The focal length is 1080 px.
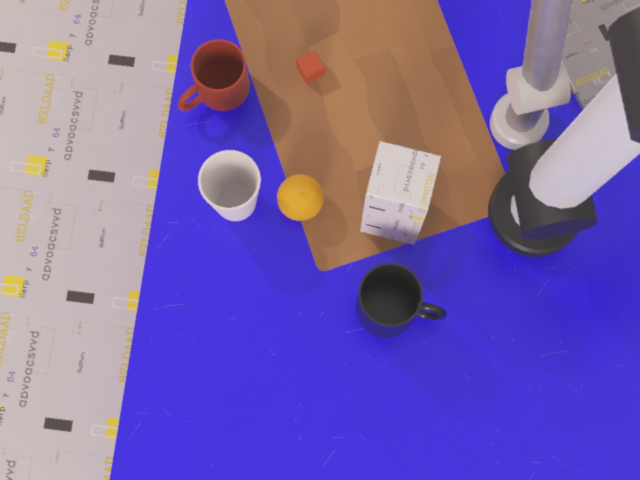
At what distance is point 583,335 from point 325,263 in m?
0.358

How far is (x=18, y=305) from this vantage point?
2.129 m

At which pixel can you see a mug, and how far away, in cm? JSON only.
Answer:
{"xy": [217, 73], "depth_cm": 152.5}

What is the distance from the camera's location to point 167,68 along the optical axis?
2236 millimetres

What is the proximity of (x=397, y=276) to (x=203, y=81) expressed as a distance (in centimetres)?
39.2

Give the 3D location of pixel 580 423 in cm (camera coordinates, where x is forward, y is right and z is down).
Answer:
(142.2, 34.2, 24.1)

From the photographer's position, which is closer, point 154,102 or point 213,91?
point 213,91

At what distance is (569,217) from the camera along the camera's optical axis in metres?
1.308

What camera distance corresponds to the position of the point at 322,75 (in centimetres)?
152.2

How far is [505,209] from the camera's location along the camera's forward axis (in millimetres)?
1449

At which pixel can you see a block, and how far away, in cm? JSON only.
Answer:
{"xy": [310, 67], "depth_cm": 149.8}

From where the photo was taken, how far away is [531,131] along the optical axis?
1473mm

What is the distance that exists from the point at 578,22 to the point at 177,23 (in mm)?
992

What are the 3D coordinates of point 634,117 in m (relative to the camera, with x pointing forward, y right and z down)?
(0.966, 0.280, -0.109)

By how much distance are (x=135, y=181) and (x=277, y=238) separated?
0.782 m

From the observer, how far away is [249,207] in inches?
55.74

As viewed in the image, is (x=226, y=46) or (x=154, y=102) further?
(x=154, y=102)

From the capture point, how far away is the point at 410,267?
146.8cm
